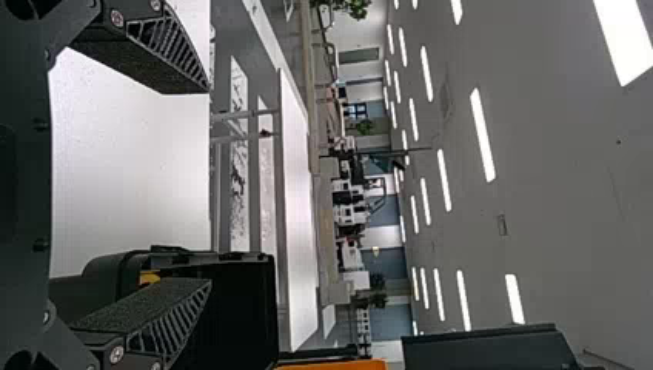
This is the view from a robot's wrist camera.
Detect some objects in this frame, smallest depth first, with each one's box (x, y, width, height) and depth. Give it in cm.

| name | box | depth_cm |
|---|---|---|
| ceiling light | [594, 0, 59, 86] | 199.6 |
| ceiling light | [505, 274, 20, 51] | 389.4 |
| ceiling light | [470, 88, 26, 94] | 440.3 |
| ceiling light | [456, 270, 15, 61] | 600.3 |
| ceiling light | [437, 150, 16, 61] | 637.9 |

